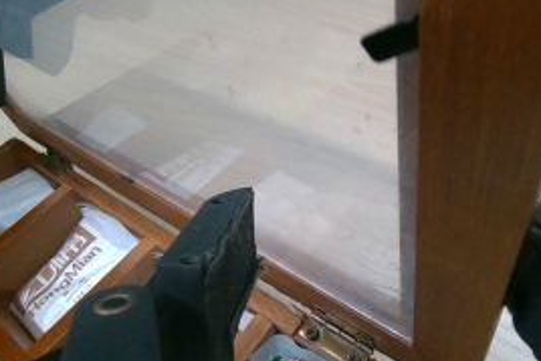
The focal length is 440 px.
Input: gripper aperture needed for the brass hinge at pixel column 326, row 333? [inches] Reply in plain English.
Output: Something like 0.4 in.
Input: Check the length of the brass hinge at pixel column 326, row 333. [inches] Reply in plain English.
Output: Estimated 1.0 in.
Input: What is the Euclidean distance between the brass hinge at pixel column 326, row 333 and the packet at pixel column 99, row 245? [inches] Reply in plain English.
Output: Roughly 4.8 in.
